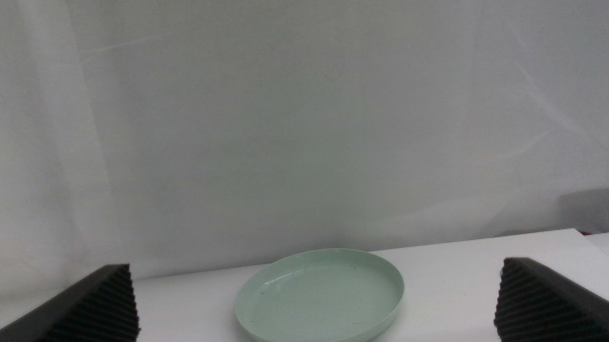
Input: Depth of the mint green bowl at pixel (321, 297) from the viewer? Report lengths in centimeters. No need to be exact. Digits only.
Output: 51
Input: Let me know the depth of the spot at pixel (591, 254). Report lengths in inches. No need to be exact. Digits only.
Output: 21
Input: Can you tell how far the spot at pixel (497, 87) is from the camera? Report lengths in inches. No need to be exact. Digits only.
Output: 23
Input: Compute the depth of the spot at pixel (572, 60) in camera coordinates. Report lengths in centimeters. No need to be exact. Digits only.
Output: 59
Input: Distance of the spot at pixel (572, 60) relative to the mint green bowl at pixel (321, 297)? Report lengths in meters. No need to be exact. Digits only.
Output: 0.44
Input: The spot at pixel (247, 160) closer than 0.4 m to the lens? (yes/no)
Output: no
